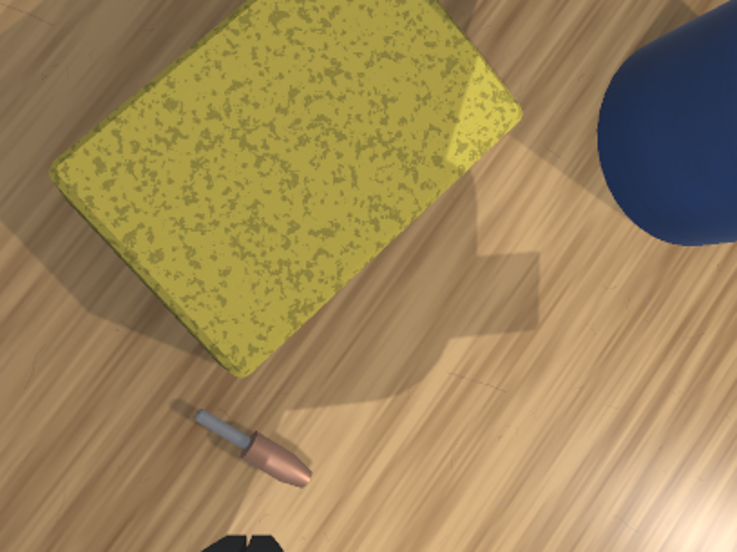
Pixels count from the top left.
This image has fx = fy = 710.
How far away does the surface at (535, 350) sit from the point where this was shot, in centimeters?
around 24.2 cm

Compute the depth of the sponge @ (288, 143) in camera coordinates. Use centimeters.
around 18.6 cm

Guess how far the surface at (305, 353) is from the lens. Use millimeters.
around 217 mm

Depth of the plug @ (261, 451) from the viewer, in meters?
around 0.203 m

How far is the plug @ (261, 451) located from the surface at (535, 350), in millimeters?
around 98 mm

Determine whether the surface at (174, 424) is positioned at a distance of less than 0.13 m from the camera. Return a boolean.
false

